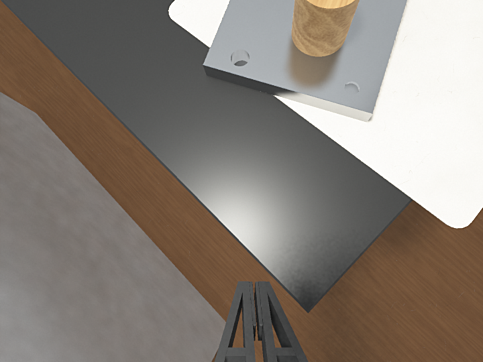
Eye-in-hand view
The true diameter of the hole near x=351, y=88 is 1.2 cm.
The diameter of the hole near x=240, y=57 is 1.7 cm.
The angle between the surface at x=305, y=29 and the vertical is 0 deg.
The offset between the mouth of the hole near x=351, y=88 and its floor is 0.3 cm.
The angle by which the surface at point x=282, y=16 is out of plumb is 90 deg.
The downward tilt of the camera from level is 77 deg.
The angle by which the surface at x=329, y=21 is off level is 90 deg.
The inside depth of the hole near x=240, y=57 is 1.8 cm.
